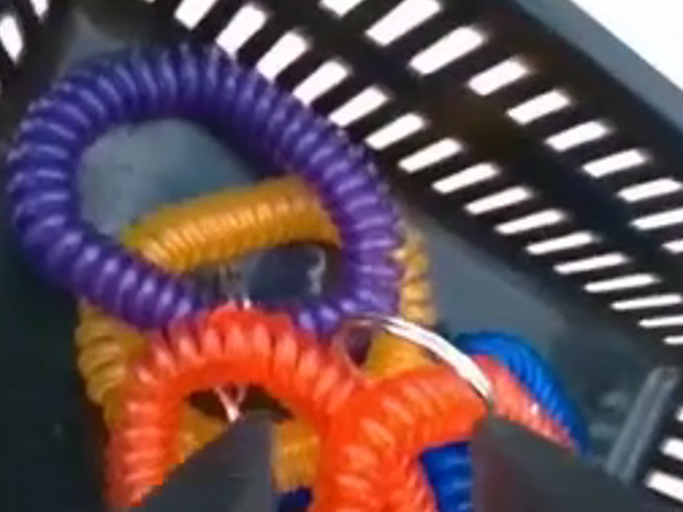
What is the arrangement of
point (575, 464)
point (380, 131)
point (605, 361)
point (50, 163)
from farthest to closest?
point (605, 361) > point (380, 131) > point (50, 163) > point (575, 464)

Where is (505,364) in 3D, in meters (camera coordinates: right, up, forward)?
(0.026, -0.018, 0.141)

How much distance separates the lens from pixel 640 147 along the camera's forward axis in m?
0.116

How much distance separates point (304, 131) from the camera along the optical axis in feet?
0.412

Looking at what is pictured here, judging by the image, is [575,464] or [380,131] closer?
[575,464]

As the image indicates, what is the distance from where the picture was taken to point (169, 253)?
120mm

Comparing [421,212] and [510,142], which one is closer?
[510,142]

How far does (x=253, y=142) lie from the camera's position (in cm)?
12.7

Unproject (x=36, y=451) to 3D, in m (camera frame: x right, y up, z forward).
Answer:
(-0.046, -0.030, 0.129)

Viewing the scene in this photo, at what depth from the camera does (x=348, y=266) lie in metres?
0.125

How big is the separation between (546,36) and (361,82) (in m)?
0.030

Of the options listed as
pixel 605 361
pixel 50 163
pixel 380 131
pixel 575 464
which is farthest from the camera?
pixel 605 361

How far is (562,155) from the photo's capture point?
0.409 feet

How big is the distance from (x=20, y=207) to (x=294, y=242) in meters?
0.040

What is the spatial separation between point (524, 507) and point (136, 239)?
64 millimetres

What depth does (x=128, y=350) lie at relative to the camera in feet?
0.383

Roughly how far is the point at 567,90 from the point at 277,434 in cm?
5.9

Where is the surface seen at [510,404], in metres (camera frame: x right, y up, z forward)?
(0.024, -0.022, 0.127)

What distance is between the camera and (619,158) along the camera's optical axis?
12.0 centimetres

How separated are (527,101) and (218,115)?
1.67 inches

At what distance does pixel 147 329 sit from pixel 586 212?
68 millimetres

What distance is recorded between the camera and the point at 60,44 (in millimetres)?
127
